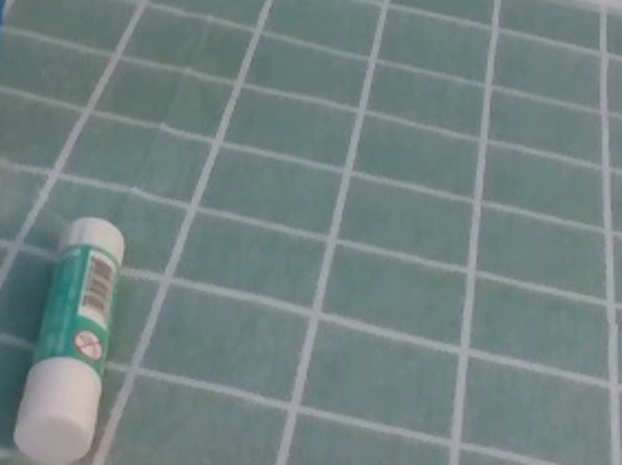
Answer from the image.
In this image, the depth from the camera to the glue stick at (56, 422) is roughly 13.9 in.
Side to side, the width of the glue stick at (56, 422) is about 0.7 in.
